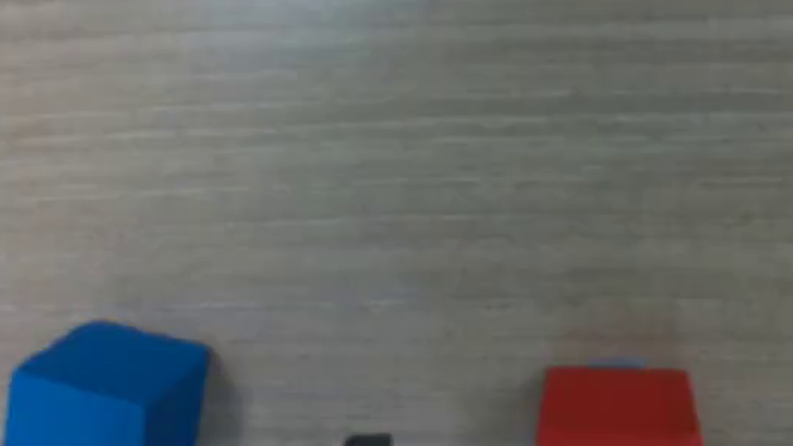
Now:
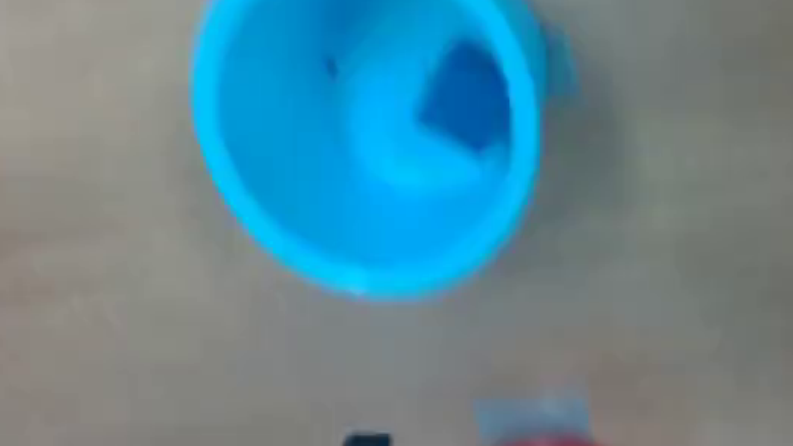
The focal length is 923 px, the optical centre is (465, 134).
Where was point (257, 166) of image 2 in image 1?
out of view
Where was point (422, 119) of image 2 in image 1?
out of view
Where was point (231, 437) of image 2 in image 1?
out of view
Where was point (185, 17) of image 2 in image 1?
out of view
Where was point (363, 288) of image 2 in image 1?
out of view
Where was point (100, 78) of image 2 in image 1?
out of view
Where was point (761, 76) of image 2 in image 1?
out of view
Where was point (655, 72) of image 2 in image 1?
out of view
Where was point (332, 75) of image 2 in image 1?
out of view
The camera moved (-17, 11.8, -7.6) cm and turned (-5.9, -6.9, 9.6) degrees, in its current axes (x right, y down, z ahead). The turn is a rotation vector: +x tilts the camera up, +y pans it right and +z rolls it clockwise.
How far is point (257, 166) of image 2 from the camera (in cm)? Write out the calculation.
Same point in image 1: out of view, so can't triangulate
Depth by eye ~ 28.2 cm
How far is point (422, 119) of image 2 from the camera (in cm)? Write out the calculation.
Same point in image 1: out of view, so can't triangulate
Depth by eye ~ 29.5 cm
